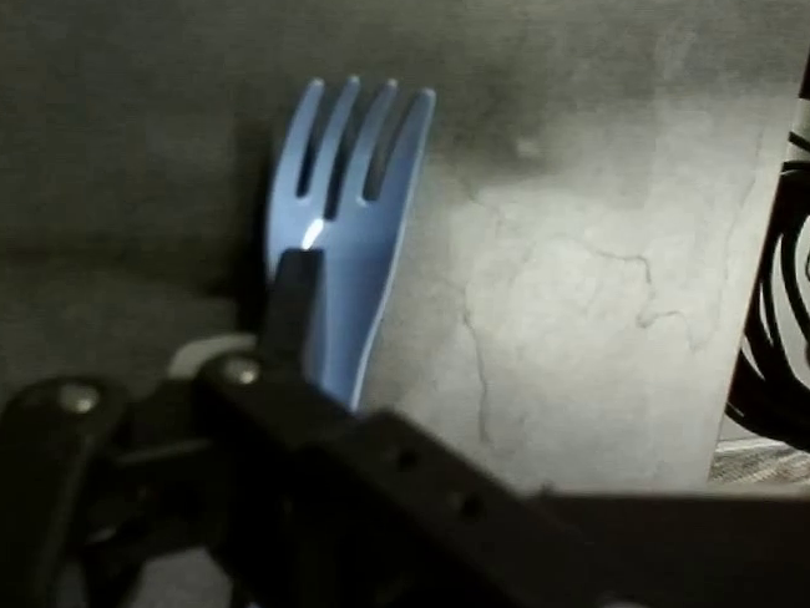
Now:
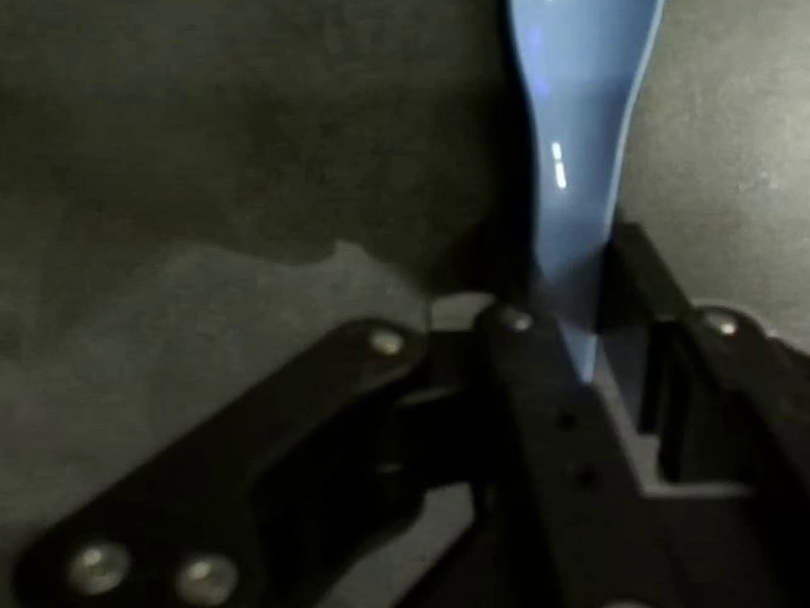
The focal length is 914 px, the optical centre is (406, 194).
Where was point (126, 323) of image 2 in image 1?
out of view
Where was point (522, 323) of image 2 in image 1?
on the gripper
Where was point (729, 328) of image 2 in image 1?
on the gripper
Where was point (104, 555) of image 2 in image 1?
on the gripper
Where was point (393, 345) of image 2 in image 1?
on the gripper
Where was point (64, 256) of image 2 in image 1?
out of view
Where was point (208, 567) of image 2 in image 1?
on the gripper
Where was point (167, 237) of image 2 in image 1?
out of view
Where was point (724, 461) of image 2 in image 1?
on the gripper
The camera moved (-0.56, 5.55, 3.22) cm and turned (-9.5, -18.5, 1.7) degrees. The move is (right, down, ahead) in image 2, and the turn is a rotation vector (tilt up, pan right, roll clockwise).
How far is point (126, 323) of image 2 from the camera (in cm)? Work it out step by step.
Match in image 1: out of view, so can't triangulate
Depth by eye ≈ 17.2 cm
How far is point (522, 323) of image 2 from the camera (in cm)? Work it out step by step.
Match in image 1: it moves with the camera, so can't triangulate
Depth by eye ≈ 12.8 cm
